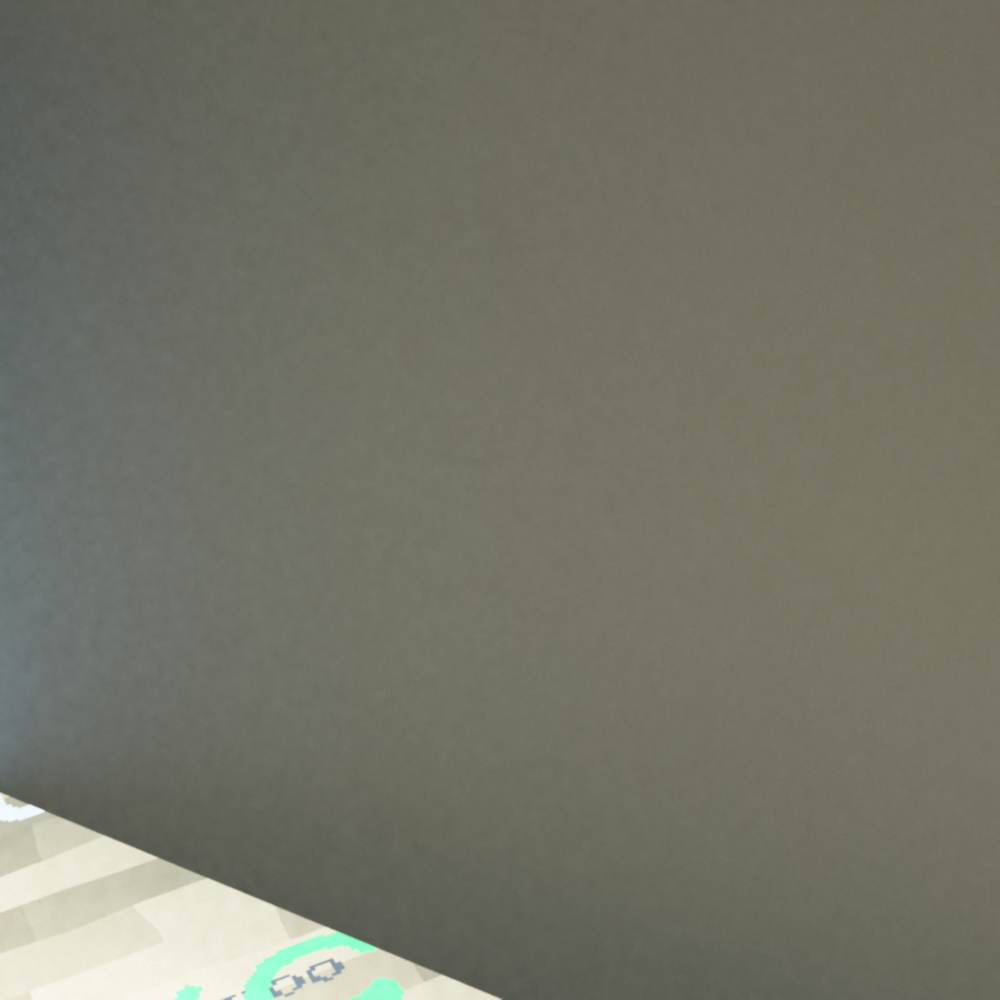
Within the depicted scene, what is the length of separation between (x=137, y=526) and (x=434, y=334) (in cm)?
8.2

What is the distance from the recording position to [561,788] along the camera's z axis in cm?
38.1

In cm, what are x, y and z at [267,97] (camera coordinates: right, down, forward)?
(-2.8, -4.8, 36.1)

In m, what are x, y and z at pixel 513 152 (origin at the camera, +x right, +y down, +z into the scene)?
(0.002, -0.039, 0.335)

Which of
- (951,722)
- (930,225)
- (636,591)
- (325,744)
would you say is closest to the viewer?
(930,225)

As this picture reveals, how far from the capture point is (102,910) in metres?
0.451

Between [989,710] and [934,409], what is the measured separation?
3.5 cm

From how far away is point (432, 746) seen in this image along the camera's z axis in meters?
0.397

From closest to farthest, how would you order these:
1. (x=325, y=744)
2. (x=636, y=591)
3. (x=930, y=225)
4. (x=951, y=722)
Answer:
(x=930, y=225)
(x=951, y=722)
(x=636, y=591)
(x=325, y=744)

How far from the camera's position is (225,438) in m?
0.399

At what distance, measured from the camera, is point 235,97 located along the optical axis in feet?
1.198

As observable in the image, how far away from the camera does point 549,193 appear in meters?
0.334

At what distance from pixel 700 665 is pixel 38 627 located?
0.460ft

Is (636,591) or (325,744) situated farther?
(325,744)

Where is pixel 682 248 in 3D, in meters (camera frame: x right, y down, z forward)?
(0.020, -0.027, 0.323)

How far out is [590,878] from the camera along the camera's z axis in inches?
15.17

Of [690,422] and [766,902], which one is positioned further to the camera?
[766,902]

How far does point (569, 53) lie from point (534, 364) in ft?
0.137

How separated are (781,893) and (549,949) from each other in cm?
4.9

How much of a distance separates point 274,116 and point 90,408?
0.238 ft

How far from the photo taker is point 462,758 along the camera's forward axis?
15.49 inches

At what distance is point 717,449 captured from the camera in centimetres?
33.3

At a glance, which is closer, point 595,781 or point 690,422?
point 690,422
